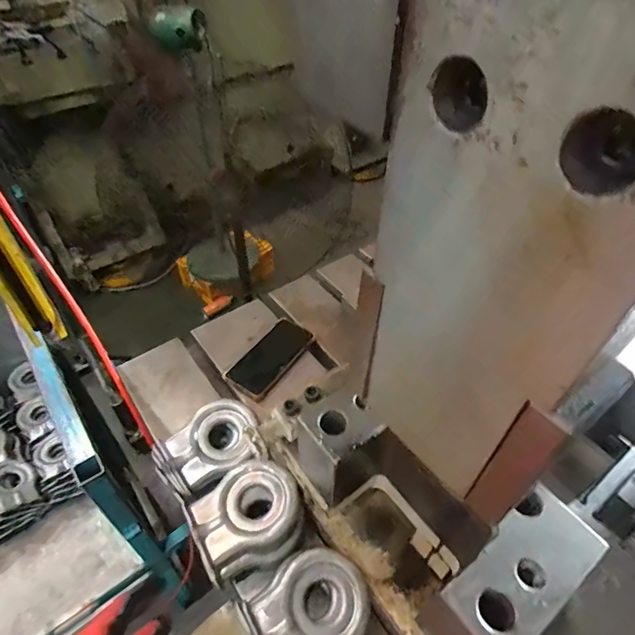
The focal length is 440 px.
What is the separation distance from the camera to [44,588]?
2.753ft

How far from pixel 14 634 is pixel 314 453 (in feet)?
2.423

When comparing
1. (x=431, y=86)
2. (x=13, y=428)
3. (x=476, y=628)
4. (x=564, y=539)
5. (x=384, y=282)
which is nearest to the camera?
(x=431, y=86)

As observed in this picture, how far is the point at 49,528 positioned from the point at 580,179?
1126 millimetres

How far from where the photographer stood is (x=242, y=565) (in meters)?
0.485

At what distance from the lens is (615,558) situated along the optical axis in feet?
1.371

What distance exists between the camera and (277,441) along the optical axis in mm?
492

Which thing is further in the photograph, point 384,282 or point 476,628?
point 476,628

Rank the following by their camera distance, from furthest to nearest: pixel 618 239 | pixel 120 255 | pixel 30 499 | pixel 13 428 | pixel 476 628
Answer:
pixel 120 255
pixel 13 428
pixel 30 499
pixel 476 628
pixel 618 239

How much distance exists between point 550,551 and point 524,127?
1.105 ft

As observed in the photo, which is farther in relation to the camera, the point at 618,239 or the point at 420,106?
the point at 420,106

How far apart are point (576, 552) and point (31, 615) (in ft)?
3.078

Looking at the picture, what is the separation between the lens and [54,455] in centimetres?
95.2

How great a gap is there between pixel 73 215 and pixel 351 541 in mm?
1832

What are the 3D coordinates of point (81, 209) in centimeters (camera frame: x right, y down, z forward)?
(-96.7, -44.2, 179.2)

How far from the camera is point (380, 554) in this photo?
1.654 feet

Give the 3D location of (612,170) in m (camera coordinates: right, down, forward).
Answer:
(0.075, -0.037, 0.111)

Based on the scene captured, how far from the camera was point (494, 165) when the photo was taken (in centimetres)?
13.5

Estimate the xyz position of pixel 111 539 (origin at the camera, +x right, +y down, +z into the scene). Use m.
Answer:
(-0.422, 0.455, 0.896)

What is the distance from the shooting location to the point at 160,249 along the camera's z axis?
1.955 metres

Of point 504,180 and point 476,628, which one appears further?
point 476,628

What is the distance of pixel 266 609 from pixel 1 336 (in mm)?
857

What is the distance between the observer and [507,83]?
0.401 ft
